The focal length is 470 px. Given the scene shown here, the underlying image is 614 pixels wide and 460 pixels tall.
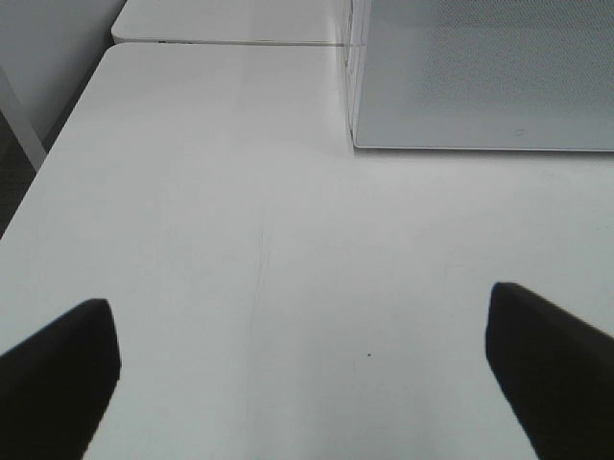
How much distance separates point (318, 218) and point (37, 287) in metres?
0.261

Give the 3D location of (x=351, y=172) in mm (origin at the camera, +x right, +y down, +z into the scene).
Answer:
(51, -41, 519)

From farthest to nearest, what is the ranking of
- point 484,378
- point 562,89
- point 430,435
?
point 562,89 > point 484,378 > point 430,435

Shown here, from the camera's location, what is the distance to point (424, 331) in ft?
1.292

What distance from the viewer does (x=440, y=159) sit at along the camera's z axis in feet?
1.743

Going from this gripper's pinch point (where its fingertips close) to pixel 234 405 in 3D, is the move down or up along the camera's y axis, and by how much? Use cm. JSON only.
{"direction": "down", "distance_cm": 11.4}

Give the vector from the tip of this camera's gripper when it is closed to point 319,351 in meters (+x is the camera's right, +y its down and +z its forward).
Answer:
(0.012, 0.083, 0.261)

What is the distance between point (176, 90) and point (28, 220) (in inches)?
9.65

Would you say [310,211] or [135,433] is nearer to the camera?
[135,433]

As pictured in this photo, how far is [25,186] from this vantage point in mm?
546

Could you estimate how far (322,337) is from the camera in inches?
15.31

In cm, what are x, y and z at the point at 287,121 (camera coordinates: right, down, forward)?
(-2.2, -10.7, 57.6)

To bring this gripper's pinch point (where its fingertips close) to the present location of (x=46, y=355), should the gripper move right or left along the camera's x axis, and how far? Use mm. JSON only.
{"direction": "left", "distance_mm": 49}

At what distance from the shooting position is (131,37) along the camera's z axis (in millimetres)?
705

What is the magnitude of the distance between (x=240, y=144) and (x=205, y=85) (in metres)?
0.128

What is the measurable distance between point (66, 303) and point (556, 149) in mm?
520

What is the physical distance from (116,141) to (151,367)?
0.940 feet

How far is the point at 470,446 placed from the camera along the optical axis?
0.336 m

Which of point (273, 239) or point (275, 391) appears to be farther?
point (273, 239)

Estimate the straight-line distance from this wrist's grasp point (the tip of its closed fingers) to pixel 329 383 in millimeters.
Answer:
265

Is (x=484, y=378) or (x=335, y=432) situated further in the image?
(x=484, y=378)

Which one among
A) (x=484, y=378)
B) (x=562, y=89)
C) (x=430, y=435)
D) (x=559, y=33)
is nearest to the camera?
(x=430, y=435)

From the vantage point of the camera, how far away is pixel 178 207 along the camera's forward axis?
48.3cm

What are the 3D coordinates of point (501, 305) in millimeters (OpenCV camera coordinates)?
(47, 23, 114)

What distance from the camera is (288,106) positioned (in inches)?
23.43

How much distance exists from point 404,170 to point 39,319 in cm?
37.7

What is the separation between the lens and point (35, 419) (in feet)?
0.286
